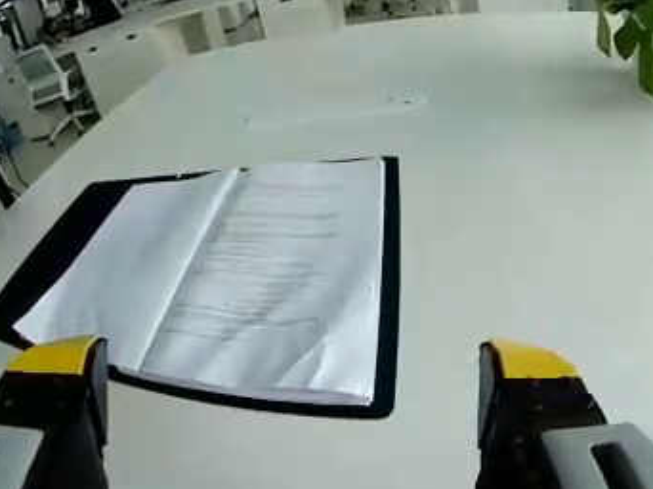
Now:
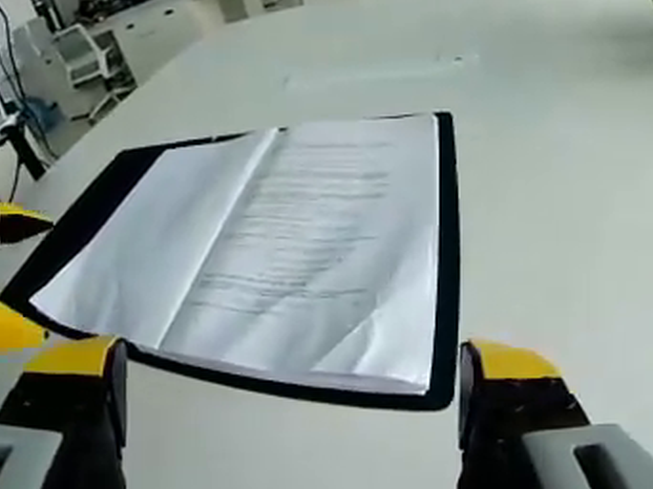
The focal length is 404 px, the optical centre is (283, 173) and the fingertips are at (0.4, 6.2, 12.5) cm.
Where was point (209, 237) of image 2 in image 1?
[178, 272]
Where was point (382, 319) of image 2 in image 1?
[332, 343]
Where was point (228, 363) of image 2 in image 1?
[200, 382]
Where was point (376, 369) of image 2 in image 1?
[328, 385]
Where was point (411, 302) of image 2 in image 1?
[357, 329]
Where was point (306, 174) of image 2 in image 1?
[266, 215]
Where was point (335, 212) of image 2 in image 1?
[292, 250]
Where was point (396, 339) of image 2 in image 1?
[344, 359]
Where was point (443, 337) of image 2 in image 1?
[385, 357]
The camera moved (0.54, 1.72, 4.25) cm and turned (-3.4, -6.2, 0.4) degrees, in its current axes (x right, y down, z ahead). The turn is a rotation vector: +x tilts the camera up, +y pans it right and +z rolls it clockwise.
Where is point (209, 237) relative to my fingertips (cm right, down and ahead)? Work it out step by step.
Same point in image 1: (178, 272)
Lens distortion: too large to triangulate
Estimated depth ≈ 35.2 cm
Right of the camera ≈ -6.6 cm
Down from the camera ≈ 5.8 cm
From the fingertips = (right, down, depth) - fingertips = (-6.6, 5.8, 35.2) - (0.4, 6.2, 12.5) = (-7.0, -0.4, 22.7) cm
Between the fingers? no
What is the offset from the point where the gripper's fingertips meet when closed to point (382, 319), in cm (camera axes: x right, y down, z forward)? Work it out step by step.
Same point in image 1: (332, 343)
Lens distortion: small
Corrected for the turn = (332, 343) rotated by (3.4, 6.2, -0.4) degrees = (377, 318)
Parallax in x = 377 - 382 = -5 px, too small to triangulate
Estimated depth ≈ 22.7 cm
Right of the camera ≈ 6.0 cm
Down from the camera ≈ 8.8 cm
From the fingertips = (right, down, depth) - fingertips = (6.0, 8.8, 22.7) - (0.4, 6.2, 12.5) = (5.6, 2.6, 10.2) cm
Between the fingers? no
